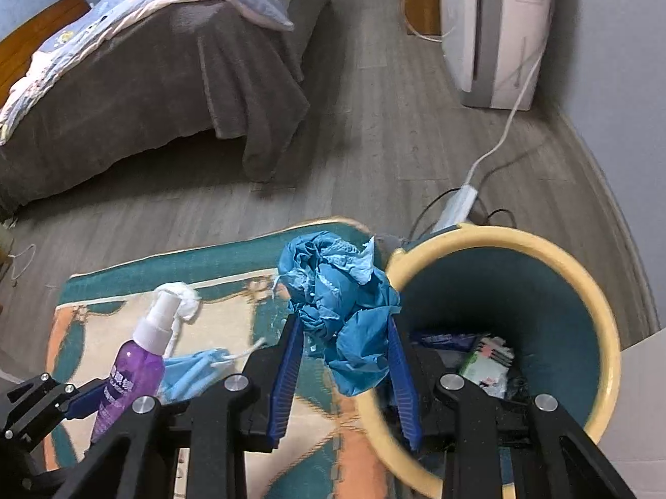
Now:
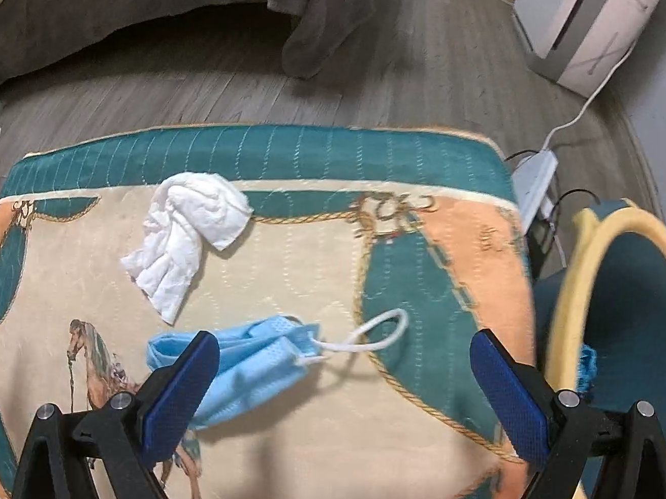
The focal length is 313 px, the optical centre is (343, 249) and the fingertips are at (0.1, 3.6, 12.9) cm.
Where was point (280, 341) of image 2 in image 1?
[206, 356]
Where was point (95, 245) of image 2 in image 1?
[127, 327]
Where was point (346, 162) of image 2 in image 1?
[242, 263]
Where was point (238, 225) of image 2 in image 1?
[194, 306]
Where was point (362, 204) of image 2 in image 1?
[249, 285]
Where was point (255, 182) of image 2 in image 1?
[200, 283]
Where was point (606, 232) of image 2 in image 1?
[409, 261]
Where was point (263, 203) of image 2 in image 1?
[205, 293]
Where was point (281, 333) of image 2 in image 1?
[208, 353]
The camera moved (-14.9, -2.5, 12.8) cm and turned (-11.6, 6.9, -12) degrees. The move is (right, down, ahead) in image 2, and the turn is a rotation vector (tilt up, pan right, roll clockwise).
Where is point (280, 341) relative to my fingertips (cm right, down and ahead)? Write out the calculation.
Match in image 1: (206, 356)
Lens distortion: too large to triangulate
Estimated depth ≈ 13.3 cm
Right of the camera ≈ -2.8 cm
Down from the camera ≈ 4.1 cm
Offset = (right, down, depth) - fingertips = (-2.8, 4.1, 13.3) - (0.1, 3.6, 12.9) = (-2.9, 0.5, 0.4) cm
Between the fingers? maybe
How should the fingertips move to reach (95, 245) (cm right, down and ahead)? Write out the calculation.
Match in image 1: (127, 327)
Lens distortion: too large to triangulate
Estimated depth ≈ 17.3 cm
Right of the camera ≈ -17.9 cm
Down from the camera ≈ -0.3 cm
Offset = (right, down, depth) - fingertips = (-17.9, -0.3, 17.3) - (0.1, 3.6, 12.9) = (-18.0, -3.9, 4.4) cm
Between the fingers? no
